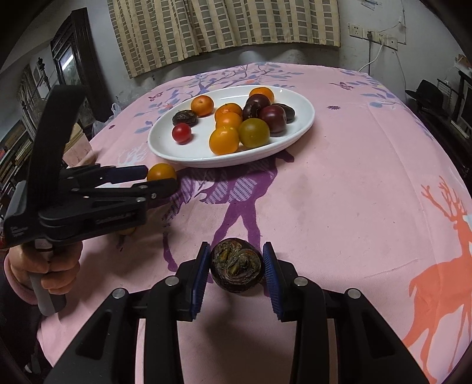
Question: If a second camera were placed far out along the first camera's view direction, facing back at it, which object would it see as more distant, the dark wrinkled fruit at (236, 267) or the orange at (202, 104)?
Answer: the dark wrinkled fruit

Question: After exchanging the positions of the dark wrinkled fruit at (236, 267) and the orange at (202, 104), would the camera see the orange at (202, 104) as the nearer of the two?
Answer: yes

